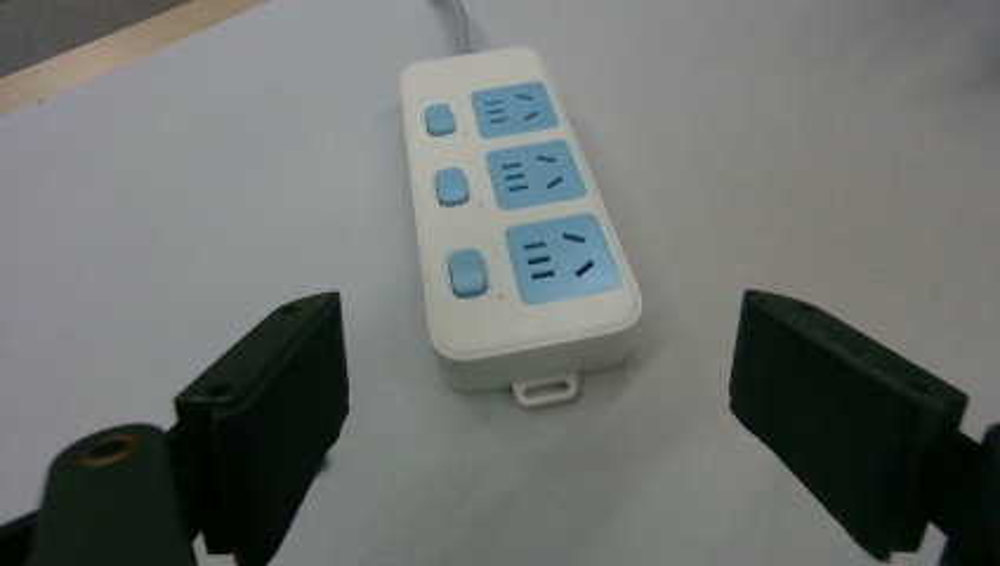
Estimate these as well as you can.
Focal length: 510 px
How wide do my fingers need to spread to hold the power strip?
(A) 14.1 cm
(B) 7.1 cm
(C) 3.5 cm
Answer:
(B)
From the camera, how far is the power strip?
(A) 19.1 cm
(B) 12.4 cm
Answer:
(A)
